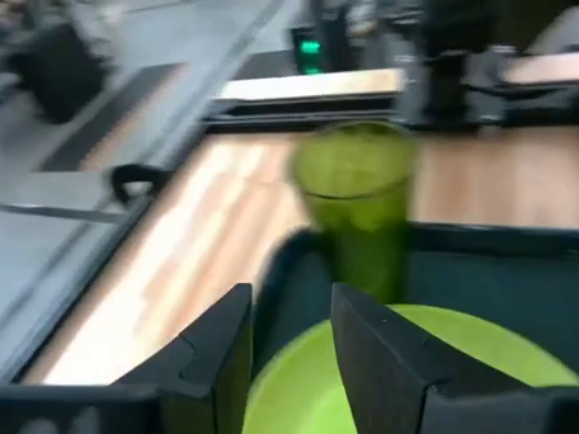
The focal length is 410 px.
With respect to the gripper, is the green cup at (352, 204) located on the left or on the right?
right
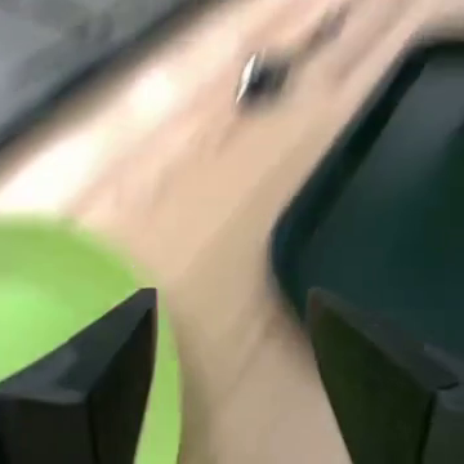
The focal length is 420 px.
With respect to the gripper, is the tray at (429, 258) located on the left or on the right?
right
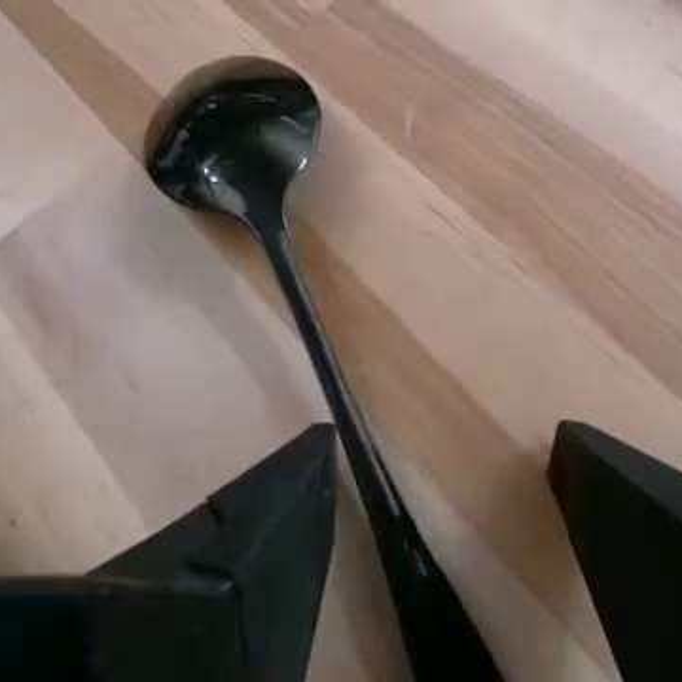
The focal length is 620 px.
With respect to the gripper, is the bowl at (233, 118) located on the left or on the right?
left
